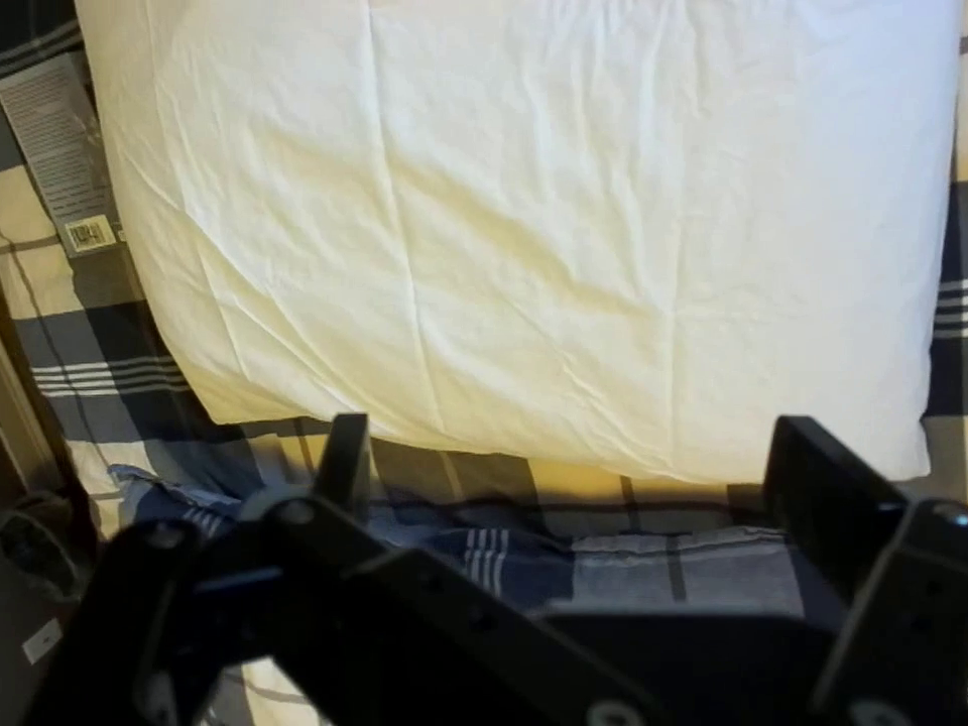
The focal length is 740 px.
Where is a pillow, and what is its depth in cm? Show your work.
Location: (532, 225)
Opposite edges: (131, 240), (940, 240)
Span in pixels = 940 - 131 = 809 px
True span: about 56.6 cm
Distance from the camera = focal length * true span / span in pixels = 740 * 56.6 / 809 = 51.8 cm
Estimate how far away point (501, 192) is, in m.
0.500
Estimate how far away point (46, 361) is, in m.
0.885
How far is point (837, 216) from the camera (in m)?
0.391
